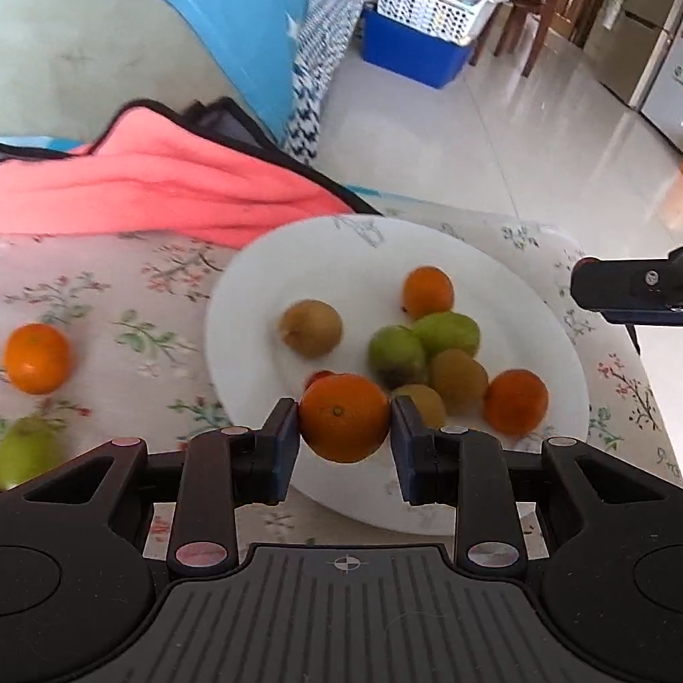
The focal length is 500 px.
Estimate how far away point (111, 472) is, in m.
0.08
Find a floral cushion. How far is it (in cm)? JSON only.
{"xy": [13, 282], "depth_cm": 23.2}
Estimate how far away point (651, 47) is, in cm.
223.4
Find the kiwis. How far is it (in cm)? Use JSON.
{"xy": [311, 327], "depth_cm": 22.6}
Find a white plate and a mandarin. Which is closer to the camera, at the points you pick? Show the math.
White plate: at (280, 268), depth ≈ 27.2 cm
Mandarin: at (344, 416), depth ≈ 13.5 cm
Compare the depths: 13.5 < 27.2
Closer: mandarin
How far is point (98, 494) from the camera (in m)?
0.07
